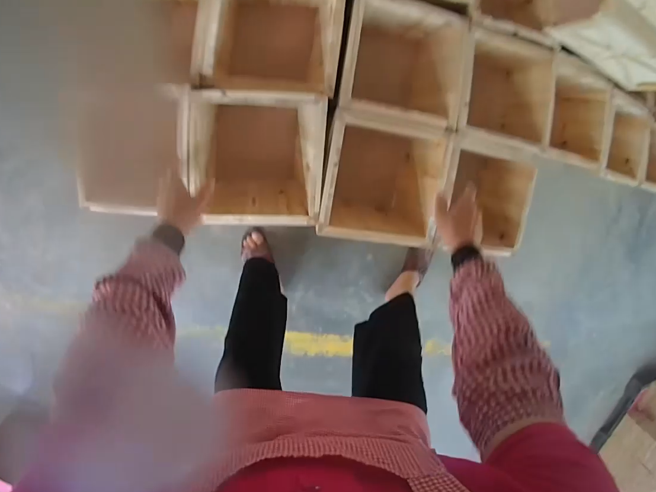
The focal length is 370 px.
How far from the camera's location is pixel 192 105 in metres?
0.56

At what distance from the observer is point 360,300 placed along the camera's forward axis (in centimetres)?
120.7

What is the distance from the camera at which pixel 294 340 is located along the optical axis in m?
1.25

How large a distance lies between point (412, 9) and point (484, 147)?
1.055ft

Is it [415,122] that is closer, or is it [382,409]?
[382,409]

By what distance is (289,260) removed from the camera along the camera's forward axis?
3.602 feet

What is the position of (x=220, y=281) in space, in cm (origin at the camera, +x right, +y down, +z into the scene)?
(-32.1, 11.1, 106.3)

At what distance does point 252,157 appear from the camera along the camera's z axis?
2.640 feet

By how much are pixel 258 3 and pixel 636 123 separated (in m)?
1.10

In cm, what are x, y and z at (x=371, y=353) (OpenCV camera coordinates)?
(11.0, 27.2, 89.2)

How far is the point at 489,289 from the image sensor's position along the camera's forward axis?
0.43 metres

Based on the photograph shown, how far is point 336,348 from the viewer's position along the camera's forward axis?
1243 mm

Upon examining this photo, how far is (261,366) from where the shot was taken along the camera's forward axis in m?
0.69

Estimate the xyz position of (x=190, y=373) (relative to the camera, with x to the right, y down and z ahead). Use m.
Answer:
(-0.446, 0.426, 1.089)

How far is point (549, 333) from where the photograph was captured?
152.8 cm

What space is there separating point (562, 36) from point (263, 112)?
740 millimetres

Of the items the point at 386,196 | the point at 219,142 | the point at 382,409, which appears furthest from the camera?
the point at 386,196

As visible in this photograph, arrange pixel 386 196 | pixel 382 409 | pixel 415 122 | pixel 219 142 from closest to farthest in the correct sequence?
pixel 382 409
pixel 415 122
pixel 219 142
pixel 386 196

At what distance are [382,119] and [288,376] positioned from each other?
0.95m

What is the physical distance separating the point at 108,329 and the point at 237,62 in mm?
681

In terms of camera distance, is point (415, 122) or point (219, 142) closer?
point (415, 122)

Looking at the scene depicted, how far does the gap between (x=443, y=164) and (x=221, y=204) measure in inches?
17.71

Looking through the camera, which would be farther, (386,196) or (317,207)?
(386,196)
